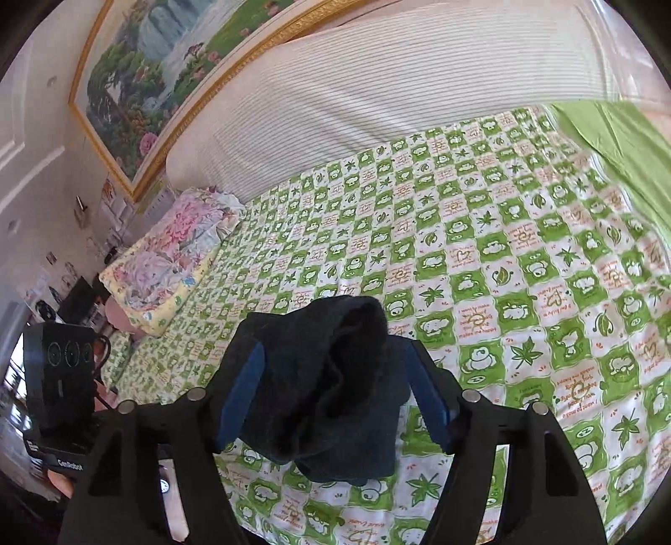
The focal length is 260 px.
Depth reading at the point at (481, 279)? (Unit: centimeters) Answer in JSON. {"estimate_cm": 23.6}
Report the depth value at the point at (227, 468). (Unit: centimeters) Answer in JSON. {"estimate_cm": 22.5}
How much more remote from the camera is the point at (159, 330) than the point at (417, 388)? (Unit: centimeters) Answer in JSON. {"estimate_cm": 46.6}
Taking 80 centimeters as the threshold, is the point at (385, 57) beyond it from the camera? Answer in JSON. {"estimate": false}
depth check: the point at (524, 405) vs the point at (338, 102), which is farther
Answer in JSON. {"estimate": "point at (338, 102)"}
